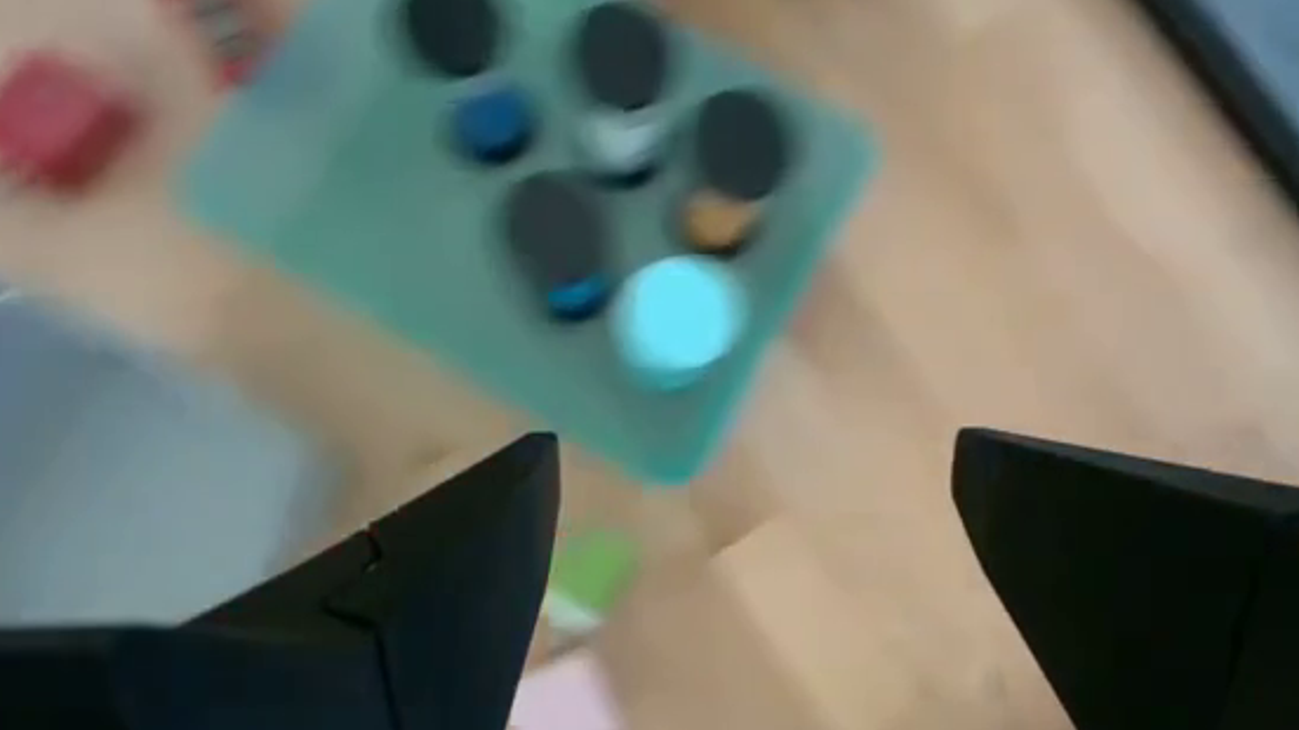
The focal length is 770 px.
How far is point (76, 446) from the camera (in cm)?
35.6
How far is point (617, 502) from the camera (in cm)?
37.7
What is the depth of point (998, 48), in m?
0.435
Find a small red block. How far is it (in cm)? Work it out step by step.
Position in the image: (48, 128)
Edge pixels: (7, 170), (96, 76)
Apparent size = √((96 − 7)² + (170 − 76)²) = 129 px
True size ≈ 5.8 cm
Depth = focal length × true size / apparent size = 770 × 5.8 / 129 = 34.6 cm
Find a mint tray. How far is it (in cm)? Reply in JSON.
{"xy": [325, 177], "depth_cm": 38.8}
